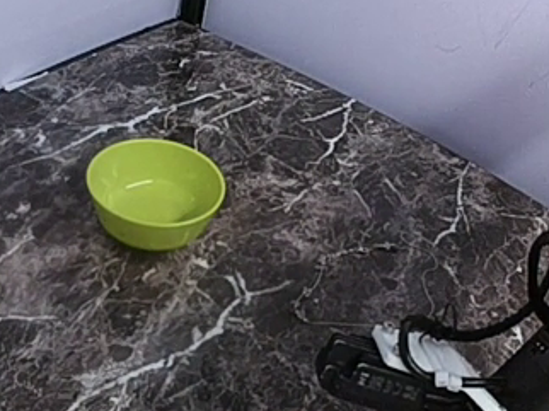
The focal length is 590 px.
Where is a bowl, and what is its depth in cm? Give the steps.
Position in the image: (159, 190)
Edges: (91, 194), (224, 194)
Size in pixels = 224 - 91 = 133 px
Physical size ≈ 11.0 cm
Distance from the camera = focal length × physical size / size in pixels = 590 × 11.0 / 133 = 48.8 cm
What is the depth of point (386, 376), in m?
0.25
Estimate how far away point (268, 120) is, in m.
0.67
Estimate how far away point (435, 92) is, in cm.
73.9
